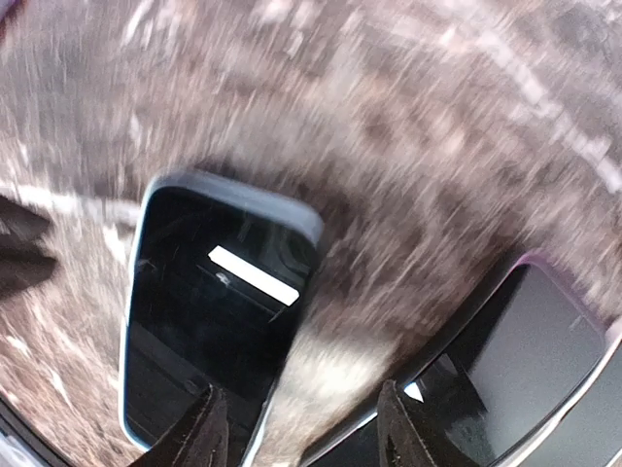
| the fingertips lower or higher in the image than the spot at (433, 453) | higher |
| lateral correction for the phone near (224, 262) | left |
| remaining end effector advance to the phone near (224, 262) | 0.05 meters |
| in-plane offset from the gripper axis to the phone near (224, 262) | left by 0.03 meters, up by 0.02 meters |
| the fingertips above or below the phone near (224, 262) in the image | below |
